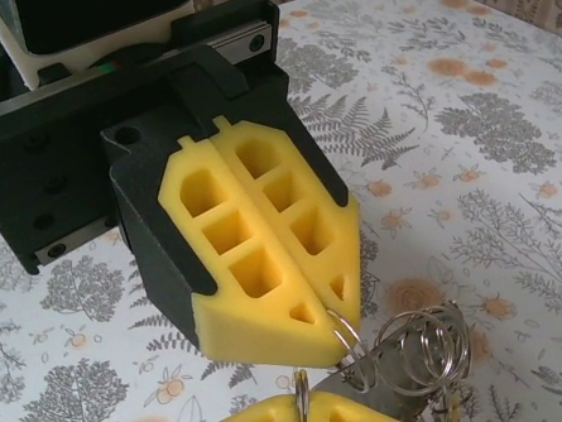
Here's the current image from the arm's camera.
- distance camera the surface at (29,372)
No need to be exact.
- Seen from the camera, the surface at (29,372) lies at a depth of 32 cm.
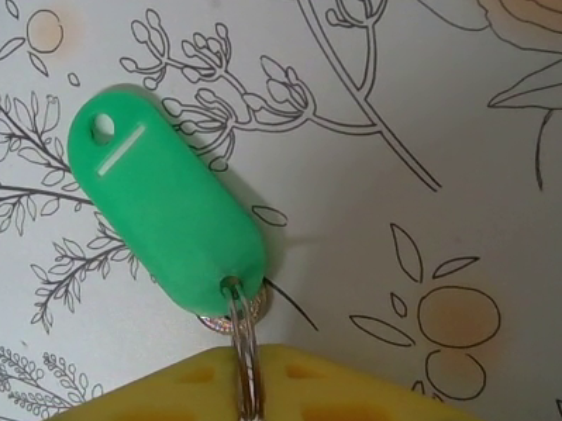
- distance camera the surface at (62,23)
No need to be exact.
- Seen from the camera, the surface at (62,23) lies at a depth of 10 cm.
